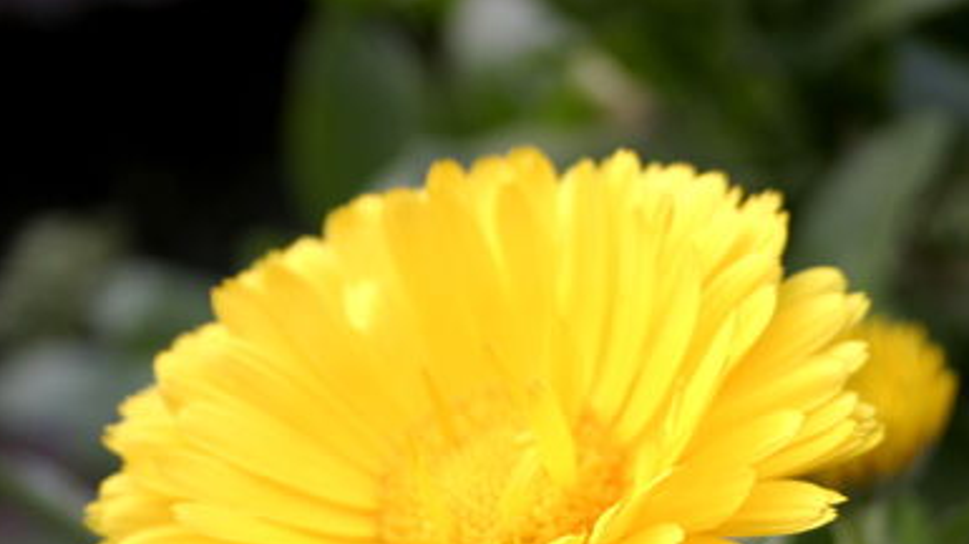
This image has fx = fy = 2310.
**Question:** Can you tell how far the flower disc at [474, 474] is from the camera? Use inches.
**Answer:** 7.8 in

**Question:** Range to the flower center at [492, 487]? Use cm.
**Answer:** 19.8 cm

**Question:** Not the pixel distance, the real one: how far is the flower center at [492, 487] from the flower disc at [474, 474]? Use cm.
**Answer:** 0.2 cm

